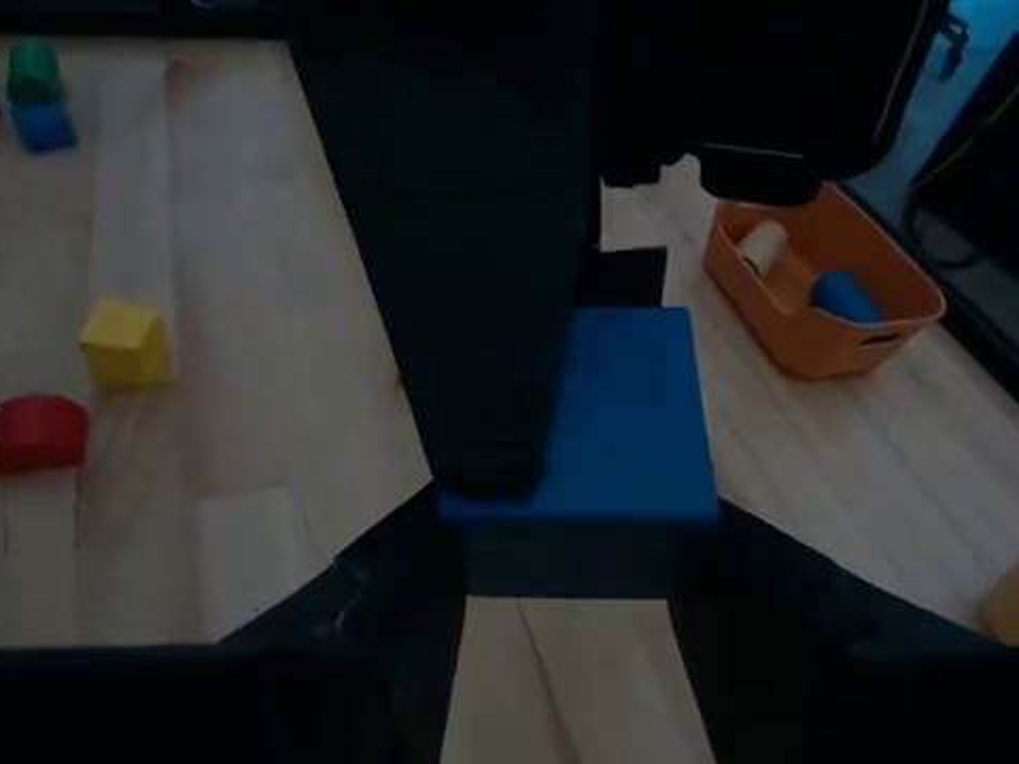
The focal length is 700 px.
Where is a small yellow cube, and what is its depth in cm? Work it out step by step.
Position in the image: (126, 349)
Edge pixels: (125, 302), (125, 387)
Size in pixels = 387 − 302 = 85 px
True size ≈ 4.4 cm
Distance = focal length × true size ÷ size in pixels = 700 × 4.4 ÷ 85 = 36.2 cm
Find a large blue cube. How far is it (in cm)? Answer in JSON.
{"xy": [608, 533], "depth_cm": 8.4}
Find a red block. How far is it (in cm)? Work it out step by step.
Position in the image: (41, 427)
Edge pixels: (38, 395), (38, 467)
Size in pixels = 467 − 395 = 72 px
True size ≈ 3.4 cm
Distance = focal length × true size ÷ size in pixels = 700 × 3.4 ÷ 72 = 33.1 cm
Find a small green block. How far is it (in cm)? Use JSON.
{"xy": [37, 77], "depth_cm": 48.0}
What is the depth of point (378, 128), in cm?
8.4
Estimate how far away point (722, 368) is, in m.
0.45
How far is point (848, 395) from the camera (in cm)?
45.0
